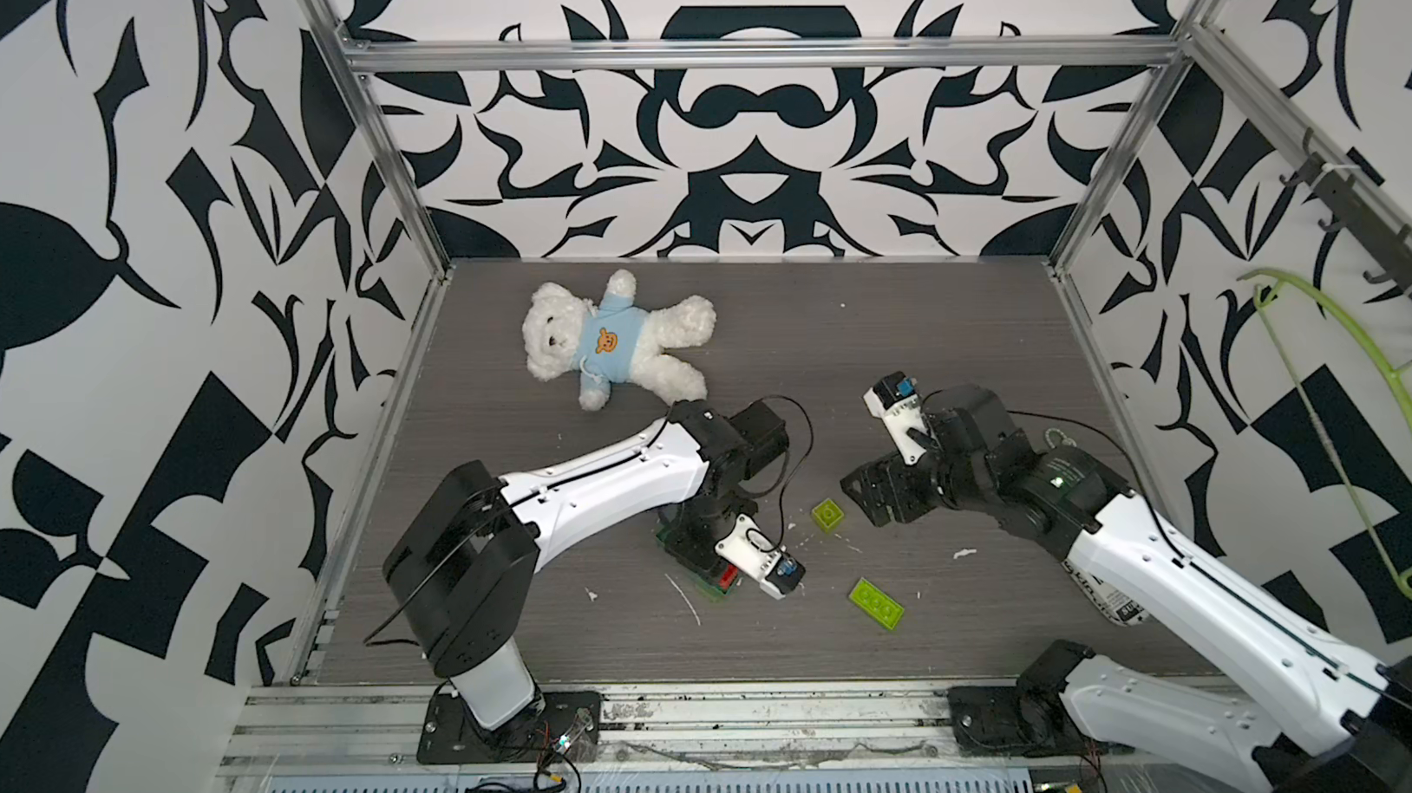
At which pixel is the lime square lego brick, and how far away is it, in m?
(827, 514), 0.902 m
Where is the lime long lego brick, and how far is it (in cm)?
(872, 601), 84.2 cm
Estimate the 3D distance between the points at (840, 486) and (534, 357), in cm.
53.5
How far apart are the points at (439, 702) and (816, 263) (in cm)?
90.6
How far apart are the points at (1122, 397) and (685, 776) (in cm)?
89.2
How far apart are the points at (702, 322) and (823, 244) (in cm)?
38.0
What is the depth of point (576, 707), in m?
0.759
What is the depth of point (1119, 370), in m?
1.111
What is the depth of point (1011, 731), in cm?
74.8
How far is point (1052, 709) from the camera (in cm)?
65.2
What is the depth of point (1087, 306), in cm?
122.1
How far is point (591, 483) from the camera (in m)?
0.511
